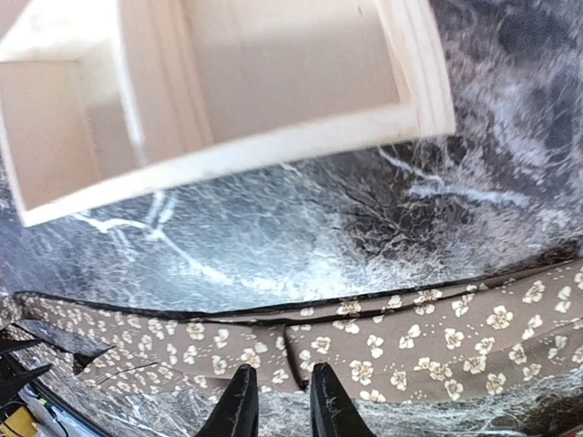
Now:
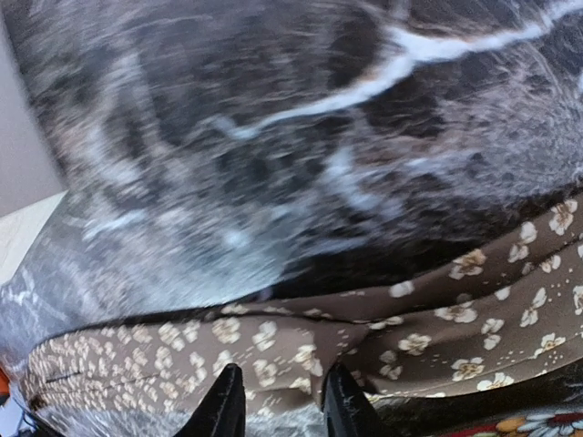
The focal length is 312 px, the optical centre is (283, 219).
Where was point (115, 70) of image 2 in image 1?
[564, 55]
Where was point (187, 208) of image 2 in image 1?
[570, 214]
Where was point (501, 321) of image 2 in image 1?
moved
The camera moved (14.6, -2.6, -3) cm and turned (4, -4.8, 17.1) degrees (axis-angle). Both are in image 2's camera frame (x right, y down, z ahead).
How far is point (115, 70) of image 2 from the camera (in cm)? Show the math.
In image 1: (564, 55)
Lens distortion: too large to triangulate
Depth ≈ 9.4 cm
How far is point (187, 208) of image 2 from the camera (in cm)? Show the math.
In image 1: (570, 214)
Lens distortion: too large to triangulate
Depth ≈ 10.6 cm
